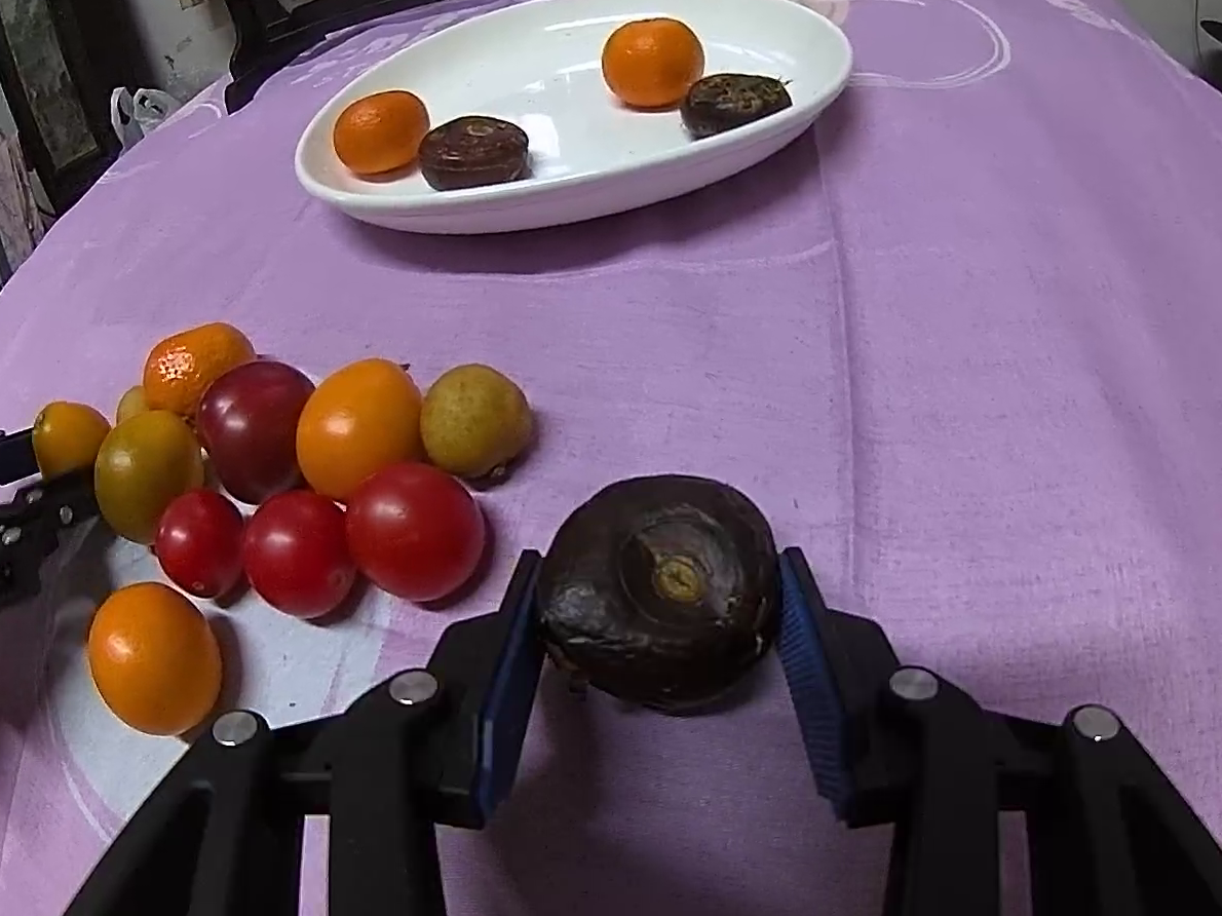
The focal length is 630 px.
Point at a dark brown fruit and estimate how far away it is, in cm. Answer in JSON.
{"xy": [660, 572], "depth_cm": 10.3}
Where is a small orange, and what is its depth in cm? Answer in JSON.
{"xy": [654, 58], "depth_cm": 23.7}
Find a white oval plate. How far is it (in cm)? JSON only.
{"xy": [523, 63], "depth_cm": 31.6}
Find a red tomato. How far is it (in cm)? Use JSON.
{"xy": [415, 526], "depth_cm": 11.9}
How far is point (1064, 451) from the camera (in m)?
0.131
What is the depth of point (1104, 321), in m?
0.152
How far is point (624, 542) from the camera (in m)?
0.106
